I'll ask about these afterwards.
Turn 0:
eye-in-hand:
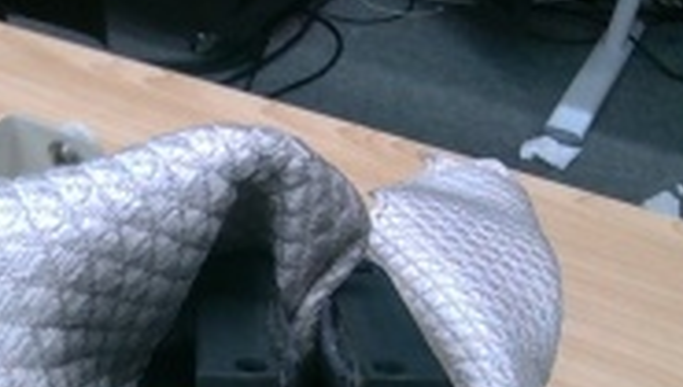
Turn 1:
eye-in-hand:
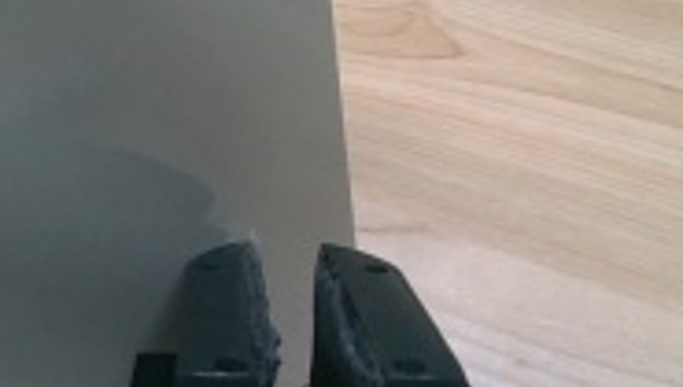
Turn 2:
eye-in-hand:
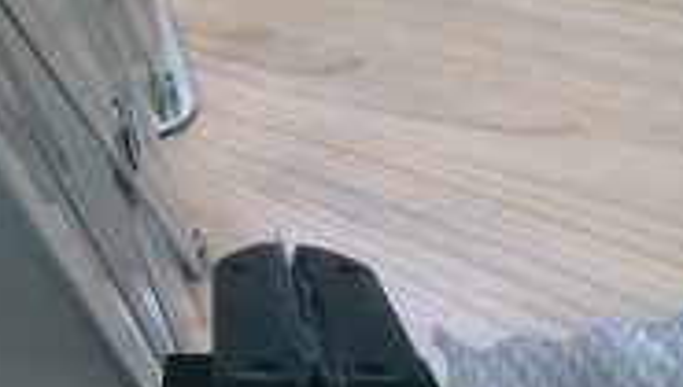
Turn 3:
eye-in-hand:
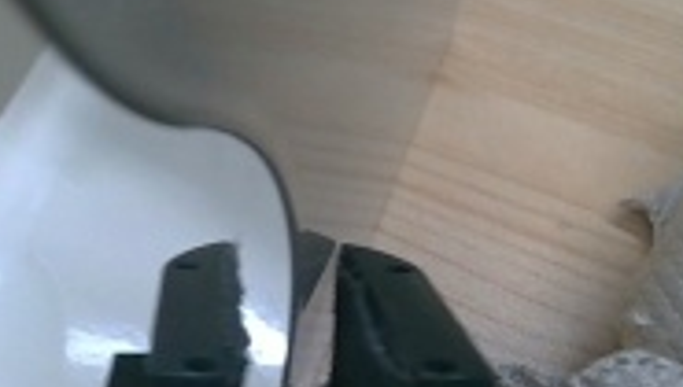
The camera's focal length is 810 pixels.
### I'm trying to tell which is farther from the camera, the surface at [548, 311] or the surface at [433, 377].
the surface at [548, 311]

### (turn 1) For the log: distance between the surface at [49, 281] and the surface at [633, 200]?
Looks like 0.5 ft.

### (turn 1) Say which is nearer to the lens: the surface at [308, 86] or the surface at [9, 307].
Closer: the surface at [9, 307]

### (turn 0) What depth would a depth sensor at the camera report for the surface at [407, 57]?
Roughly 5.7 ft from the viewpoint.

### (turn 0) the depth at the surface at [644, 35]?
6.0 ft from the camera.

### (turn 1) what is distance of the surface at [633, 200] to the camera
Somewhere near 0.7 ft.

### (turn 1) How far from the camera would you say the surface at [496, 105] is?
The surface at [496, 105] sits about 0.8 ft away.

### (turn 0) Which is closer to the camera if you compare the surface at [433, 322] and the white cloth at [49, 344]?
the white cloth at [49, 344]

